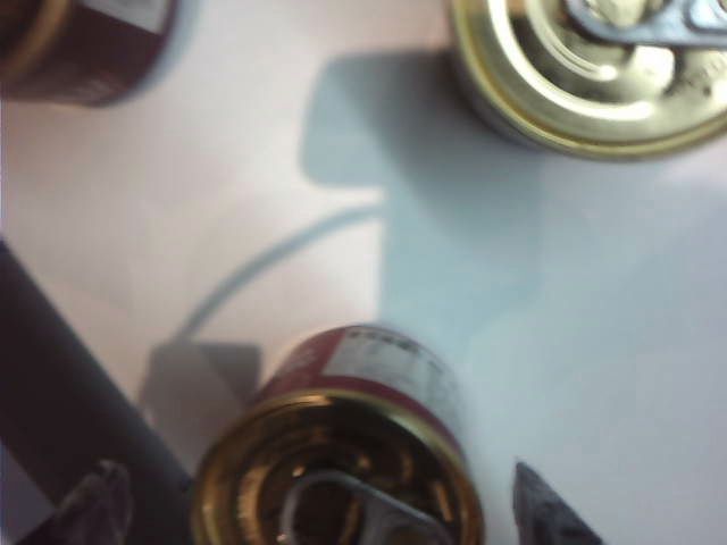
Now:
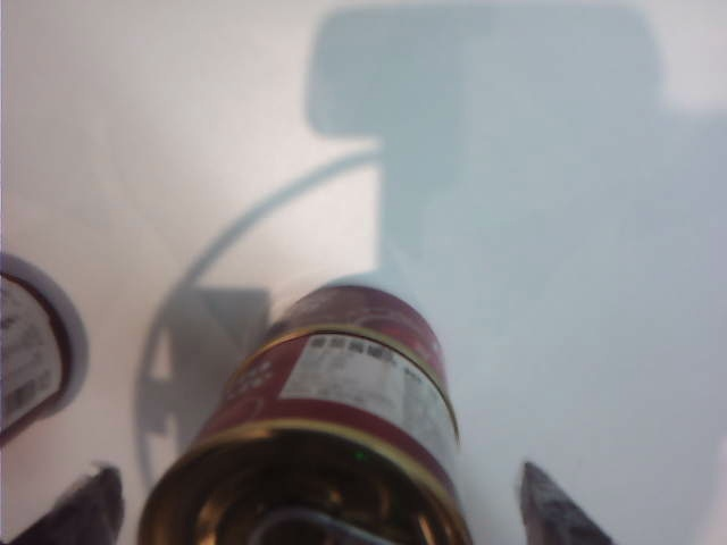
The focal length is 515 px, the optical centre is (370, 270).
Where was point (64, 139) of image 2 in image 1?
out of view
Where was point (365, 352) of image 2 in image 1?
moved
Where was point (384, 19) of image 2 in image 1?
out of view
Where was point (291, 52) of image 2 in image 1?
out of view
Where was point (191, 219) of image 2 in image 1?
out of view
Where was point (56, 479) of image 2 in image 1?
[124, 212]
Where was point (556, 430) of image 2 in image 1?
out of view
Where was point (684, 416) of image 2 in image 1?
out of view
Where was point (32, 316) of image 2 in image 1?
out of view
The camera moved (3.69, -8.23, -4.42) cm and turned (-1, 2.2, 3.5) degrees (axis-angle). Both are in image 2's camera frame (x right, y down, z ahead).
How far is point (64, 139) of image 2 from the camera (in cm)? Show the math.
Same point in image 1: out of view, so can't triangulate
Depth by eye ≈ 14.0 cm
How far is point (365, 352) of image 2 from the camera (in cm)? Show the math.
Same point in image 1: it moved, so can't triangulate
Depth by eye ≈ 10.3 cm
